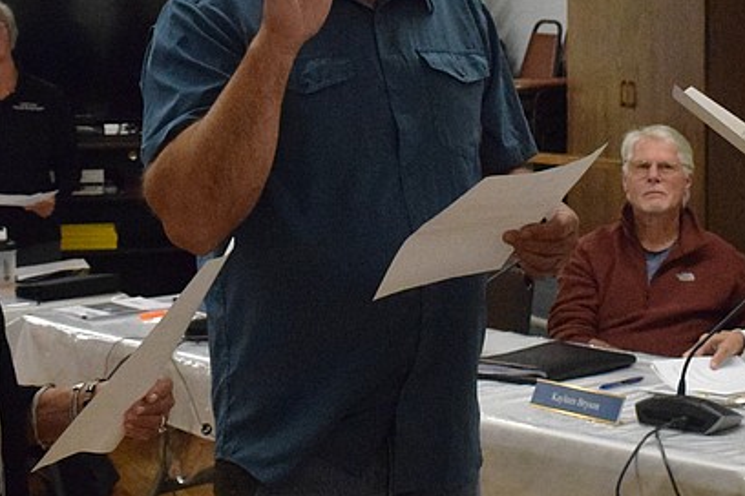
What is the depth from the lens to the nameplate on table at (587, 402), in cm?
267.0
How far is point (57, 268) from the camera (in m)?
4.520
